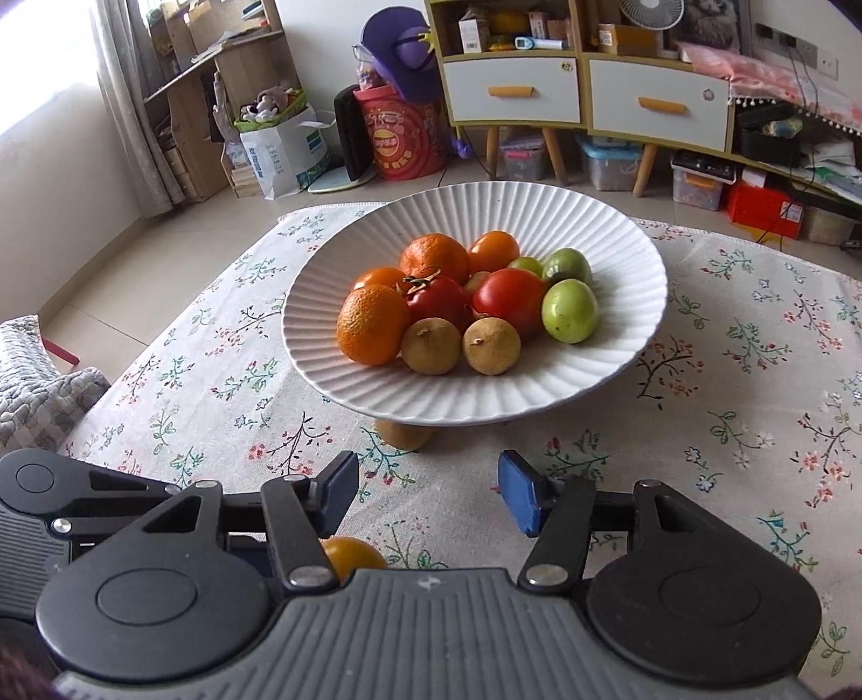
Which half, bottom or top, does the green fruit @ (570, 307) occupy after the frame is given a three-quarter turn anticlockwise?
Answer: bottom
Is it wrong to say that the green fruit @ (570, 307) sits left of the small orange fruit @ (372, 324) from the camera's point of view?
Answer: yes
